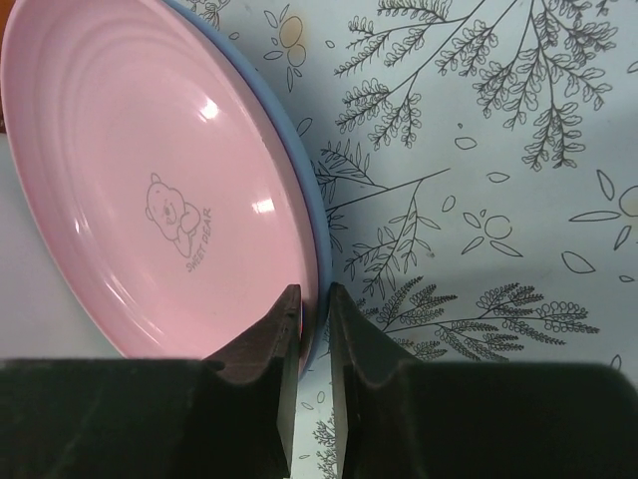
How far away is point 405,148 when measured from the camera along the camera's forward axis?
0.140 meters

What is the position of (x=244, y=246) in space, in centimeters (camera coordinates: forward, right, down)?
(16.3, -3.1, 0.1)

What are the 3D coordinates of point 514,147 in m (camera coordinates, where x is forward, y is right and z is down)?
(0.118, 0.059, -0.029)

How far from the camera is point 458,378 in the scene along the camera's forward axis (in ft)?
0.109

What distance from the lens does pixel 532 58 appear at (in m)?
0.111

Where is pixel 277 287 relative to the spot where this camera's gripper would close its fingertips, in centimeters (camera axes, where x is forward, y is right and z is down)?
(1.1, -1.6, -0.1)

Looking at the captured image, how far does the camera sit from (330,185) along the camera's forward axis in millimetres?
163

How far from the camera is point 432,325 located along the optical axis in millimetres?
146

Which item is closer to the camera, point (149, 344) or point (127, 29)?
point (127, 29)

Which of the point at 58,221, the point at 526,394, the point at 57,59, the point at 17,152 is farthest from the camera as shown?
the point at 58,221

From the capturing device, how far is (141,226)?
19.6 centimetres

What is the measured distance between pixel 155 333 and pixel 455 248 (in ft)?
0.550

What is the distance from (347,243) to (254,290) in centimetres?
4.5

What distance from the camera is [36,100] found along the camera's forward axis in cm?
17.8

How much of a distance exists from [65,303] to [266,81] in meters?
0.177

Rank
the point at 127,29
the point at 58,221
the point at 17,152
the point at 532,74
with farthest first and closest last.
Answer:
the point at 58,221 > the point at 17,152 > the point at 127,29 > the point at 532,74

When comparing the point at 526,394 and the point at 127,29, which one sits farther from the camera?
the point at 127,29

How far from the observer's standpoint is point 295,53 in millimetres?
161

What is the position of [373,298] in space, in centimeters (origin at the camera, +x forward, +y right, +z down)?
(16.0, 2.2, 2.2)

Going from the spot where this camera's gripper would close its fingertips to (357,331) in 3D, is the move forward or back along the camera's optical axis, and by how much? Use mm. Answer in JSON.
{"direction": "back", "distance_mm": 54}

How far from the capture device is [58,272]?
231mm

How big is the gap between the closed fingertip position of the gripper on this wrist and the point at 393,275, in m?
0.031

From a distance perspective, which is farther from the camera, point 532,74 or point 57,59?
point 57,59

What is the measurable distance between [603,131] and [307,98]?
0.342 feet

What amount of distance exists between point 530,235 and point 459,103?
4.7 cm

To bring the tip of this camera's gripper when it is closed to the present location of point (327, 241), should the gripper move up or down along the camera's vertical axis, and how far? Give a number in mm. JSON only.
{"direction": "up", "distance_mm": 20}
